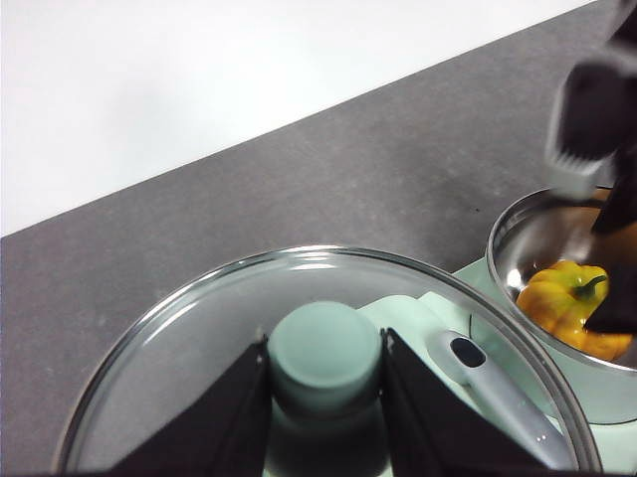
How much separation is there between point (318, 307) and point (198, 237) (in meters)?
0.451

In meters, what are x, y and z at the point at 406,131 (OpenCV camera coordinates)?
(0.114, -0.152, 0.638)

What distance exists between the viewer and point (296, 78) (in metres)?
0.638

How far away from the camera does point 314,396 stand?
10.2cm

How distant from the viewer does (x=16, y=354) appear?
0.461 m

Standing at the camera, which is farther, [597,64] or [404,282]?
[597,64]

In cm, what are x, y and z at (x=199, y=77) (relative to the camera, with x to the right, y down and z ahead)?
(-15.8, -20.4, 57.0)

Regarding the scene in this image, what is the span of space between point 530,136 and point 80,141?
1.884 ft

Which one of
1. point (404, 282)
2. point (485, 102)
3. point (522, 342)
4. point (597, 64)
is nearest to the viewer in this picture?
point (522, 342)

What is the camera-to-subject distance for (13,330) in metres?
0.481

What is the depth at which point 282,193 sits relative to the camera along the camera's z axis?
1.910 feet

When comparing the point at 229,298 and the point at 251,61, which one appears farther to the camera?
the point at 251,61

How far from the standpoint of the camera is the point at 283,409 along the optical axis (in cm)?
10.9

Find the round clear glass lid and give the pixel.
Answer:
[179,347]

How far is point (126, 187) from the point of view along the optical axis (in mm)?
618

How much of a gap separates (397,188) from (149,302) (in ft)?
1.049

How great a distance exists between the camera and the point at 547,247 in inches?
14.20

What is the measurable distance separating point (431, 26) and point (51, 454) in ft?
2.347
